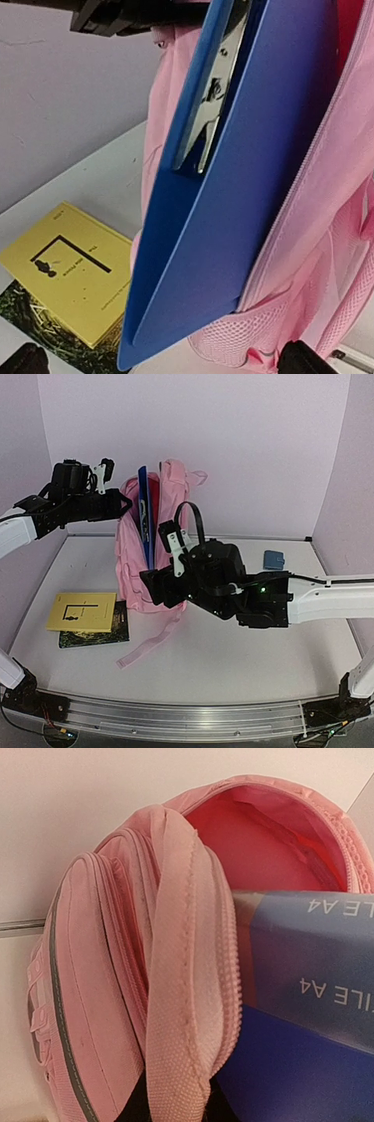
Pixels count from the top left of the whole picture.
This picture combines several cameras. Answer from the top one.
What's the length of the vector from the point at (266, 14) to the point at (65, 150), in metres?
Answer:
0.624 m
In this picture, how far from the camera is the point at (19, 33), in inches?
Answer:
18.8 in
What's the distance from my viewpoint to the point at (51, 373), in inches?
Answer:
13.5 in
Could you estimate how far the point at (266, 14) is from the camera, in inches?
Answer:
3.9 in
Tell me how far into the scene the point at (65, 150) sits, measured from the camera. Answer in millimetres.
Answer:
660 mm
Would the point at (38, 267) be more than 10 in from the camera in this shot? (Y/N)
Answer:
Y
